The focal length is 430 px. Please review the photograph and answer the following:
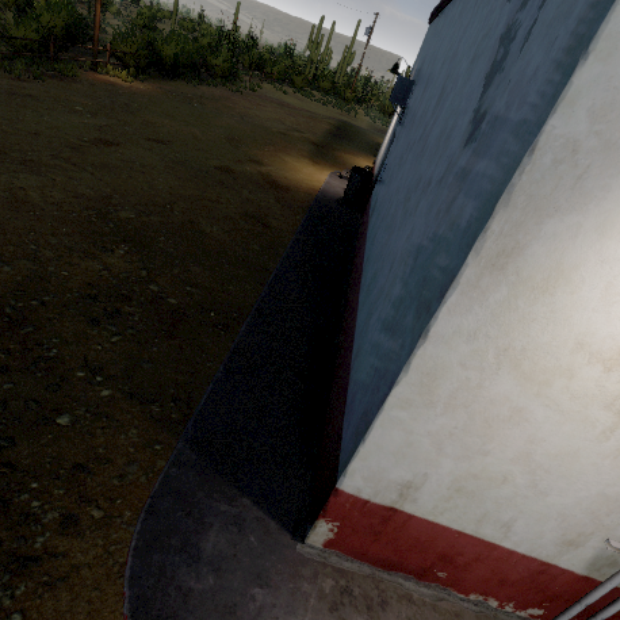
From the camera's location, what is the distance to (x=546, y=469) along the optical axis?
9.06ft

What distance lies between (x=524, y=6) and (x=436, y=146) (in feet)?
4.59

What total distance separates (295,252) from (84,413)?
5.15 m

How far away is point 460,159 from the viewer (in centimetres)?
310

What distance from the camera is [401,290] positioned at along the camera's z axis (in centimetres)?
343

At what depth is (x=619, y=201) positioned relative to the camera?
196cm

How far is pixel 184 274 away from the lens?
645 cm

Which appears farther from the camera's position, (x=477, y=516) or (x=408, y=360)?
(x=477, y=516)

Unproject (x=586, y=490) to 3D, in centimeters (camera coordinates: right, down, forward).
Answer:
(181, 119, 280)

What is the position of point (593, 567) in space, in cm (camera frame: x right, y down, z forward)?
(210, 191, 314)

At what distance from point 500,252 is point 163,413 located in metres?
3.41

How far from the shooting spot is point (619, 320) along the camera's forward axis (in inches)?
87.4

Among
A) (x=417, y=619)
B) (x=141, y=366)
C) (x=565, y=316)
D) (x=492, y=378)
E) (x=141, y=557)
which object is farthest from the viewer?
(x=141, y=366)

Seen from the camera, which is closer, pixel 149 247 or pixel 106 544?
pixel 106 544

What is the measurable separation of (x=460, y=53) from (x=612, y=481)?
179 inches

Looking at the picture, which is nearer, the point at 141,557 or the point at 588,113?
the point at 588,113

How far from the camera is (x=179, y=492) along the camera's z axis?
11.7ft

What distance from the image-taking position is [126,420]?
3994 mm

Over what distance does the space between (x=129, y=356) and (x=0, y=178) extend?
4572mm

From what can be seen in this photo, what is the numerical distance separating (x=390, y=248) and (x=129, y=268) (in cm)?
367

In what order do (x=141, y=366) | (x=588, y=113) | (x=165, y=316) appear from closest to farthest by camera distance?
1. (x=588, y=113)
2. (x=141, y=366)
3. (x=165, y=316)

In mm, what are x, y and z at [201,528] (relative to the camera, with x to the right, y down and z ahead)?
(-855, 1720, 3367)

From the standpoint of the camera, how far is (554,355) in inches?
93.2
